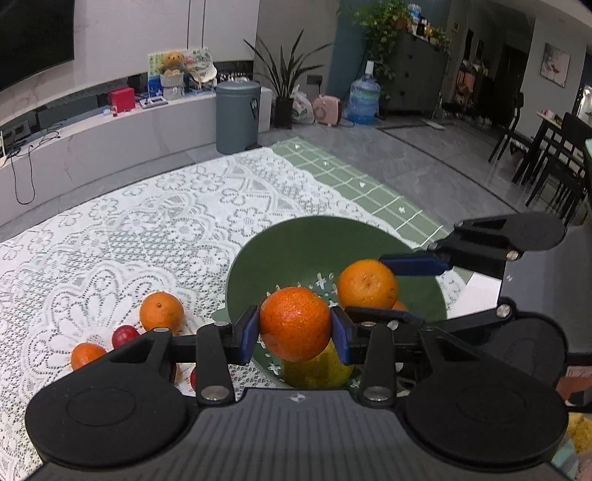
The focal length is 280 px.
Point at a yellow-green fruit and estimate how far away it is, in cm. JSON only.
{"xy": [318, 366], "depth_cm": 20.0}
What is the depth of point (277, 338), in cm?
13.3
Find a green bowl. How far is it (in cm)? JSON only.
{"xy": [281, 237], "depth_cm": 28.3}
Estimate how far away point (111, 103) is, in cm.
113.8
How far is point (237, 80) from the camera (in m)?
1.434
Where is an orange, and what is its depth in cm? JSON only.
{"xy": [295, 323], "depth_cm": 13.2}
